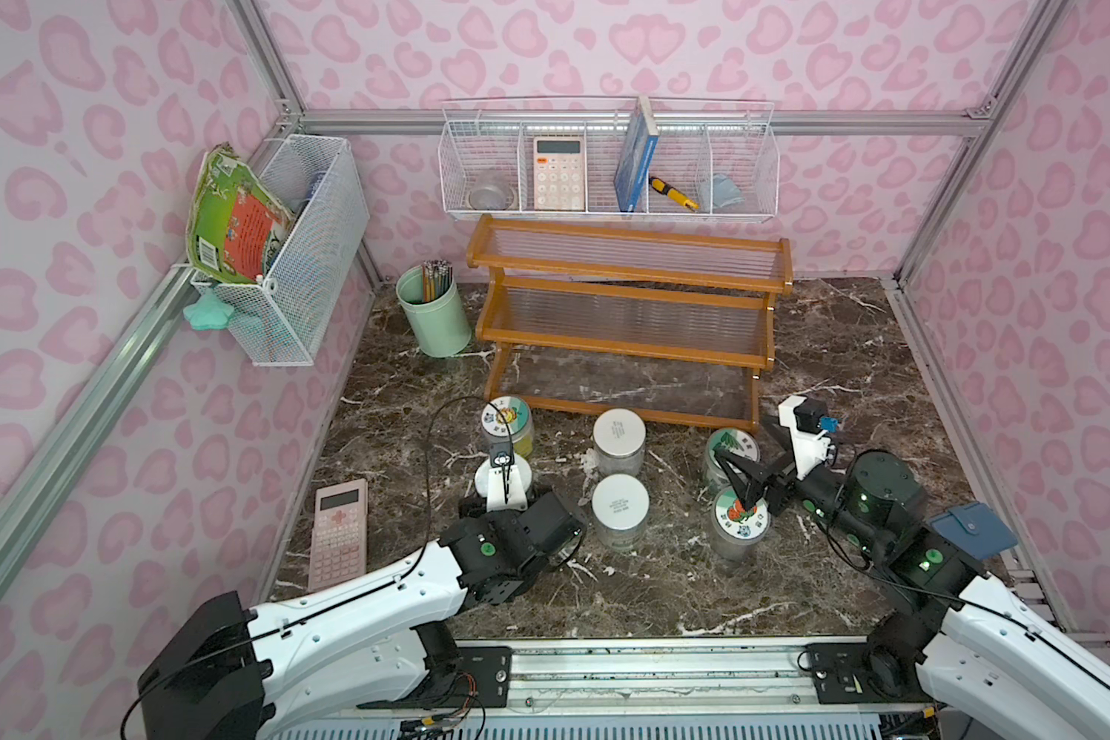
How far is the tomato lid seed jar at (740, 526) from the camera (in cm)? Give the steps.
Real span ≈ 7.8 cm
Endpoints: (713, 522), (767, 529)
Span in pixels = √((767 − 713)² + (529 − 522)²) = 54 px
Focal length ≈ 550 px
Depth = focal length × real span ÷ span in pixels = 550 × 7.8 ÷ 54 = 79.4 cm
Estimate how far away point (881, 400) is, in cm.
102.7
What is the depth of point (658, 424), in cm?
99.9
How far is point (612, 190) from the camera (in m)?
1.033
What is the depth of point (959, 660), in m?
0.605
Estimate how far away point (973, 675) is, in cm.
59.2
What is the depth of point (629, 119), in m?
0.945
